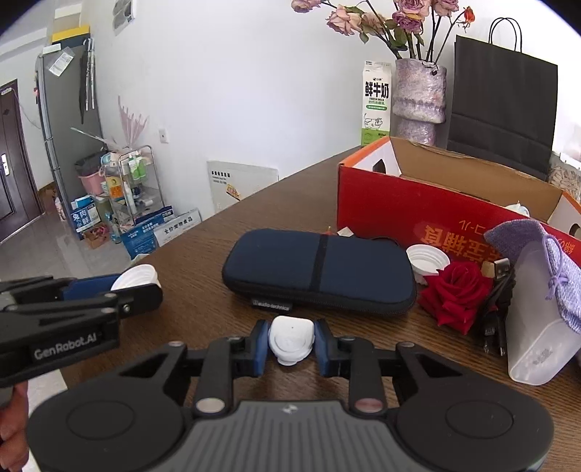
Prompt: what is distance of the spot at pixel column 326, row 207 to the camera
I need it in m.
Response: Measured from the camera, the spot at pixel column 326, row 207 is 0.331 meters away.

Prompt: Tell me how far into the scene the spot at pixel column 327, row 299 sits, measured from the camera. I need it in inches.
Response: The distance between the lens and the spot at pixel column 327, row 299 is 6.9 inches.

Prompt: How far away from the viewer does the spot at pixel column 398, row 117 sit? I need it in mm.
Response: The spot at pixel column 398, row 117 has a depth from the camera of 555 millimeters.

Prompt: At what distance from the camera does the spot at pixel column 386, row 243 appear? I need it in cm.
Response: Seen from the camera, the spot at pixel column 386, row 243 lies at a depth of 21.1 centimeters.

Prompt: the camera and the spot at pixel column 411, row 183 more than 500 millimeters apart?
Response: No

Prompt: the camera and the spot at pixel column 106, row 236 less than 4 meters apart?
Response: Yes

